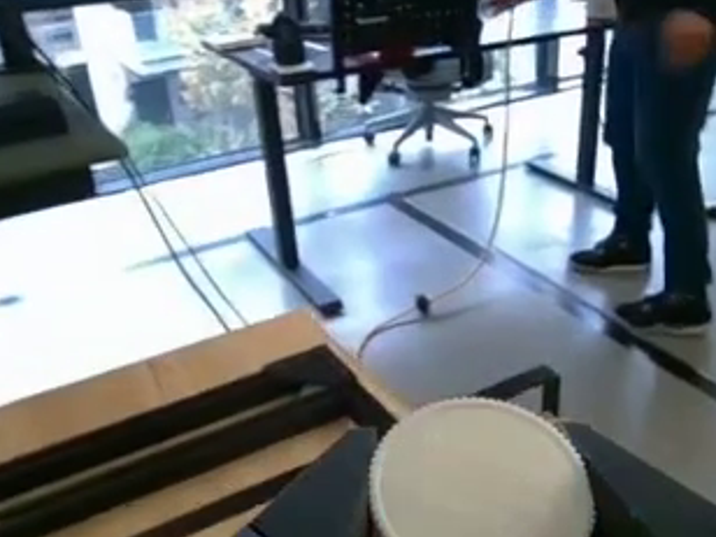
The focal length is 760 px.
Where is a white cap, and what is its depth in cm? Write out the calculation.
Position in the image: (482, 493)
Opposite edges: (373, 509), (593, 509)
Size in pixels = 593 - 373 = 220 px
Actual size ≈ 2.5 cm
Depth = focal length * actual size / size in pixels = 760 * 2.5 / 220 = 8.6 cm
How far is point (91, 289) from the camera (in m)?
2.59
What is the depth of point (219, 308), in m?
2.44
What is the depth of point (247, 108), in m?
3.63
